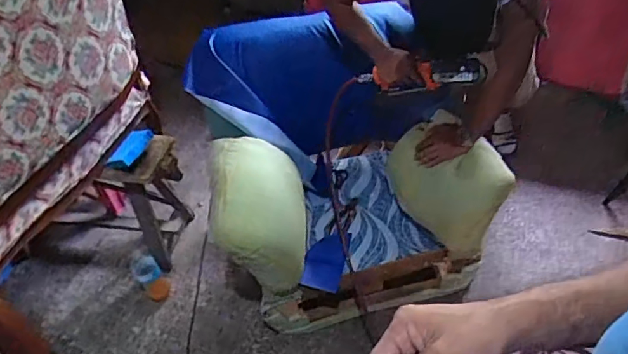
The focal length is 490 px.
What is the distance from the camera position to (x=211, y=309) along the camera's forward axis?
1.720 m

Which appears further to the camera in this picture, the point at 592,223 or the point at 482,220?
the point at 592,223

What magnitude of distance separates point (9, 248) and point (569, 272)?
173.9 cm

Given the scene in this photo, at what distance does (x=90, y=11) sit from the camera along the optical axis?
1.356 meters

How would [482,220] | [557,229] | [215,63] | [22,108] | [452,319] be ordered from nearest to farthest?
[452,319] < [22,108] < [482,220] < [215,63] < [557,229]

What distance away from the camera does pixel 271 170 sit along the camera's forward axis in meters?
1.504

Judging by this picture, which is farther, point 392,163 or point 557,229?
point 557,229

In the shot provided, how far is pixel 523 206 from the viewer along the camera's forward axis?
1.832 metres

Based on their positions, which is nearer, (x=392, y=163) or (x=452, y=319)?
(x=452, y=319)

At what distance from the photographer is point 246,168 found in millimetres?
1417

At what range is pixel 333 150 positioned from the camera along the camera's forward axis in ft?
5.795

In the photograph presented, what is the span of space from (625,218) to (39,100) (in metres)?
1.925

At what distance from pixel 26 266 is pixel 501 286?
68.95 inches

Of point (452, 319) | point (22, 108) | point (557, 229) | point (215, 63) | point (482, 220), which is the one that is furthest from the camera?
point (557, 229)

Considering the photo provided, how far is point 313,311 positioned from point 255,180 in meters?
0.485

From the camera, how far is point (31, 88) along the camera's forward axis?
4.014 feet

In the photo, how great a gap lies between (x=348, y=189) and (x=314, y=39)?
1.705ft

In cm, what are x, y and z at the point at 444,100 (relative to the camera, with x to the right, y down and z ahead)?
(41.0, -24.0, 151.2)

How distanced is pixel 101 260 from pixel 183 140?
0.662m

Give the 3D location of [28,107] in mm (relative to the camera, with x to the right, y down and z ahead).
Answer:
(-688, -166, 1220)

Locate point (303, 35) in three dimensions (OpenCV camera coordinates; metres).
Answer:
(-0.033, -0.471, 1.650)

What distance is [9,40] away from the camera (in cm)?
115.0

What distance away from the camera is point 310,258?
1.433 metres
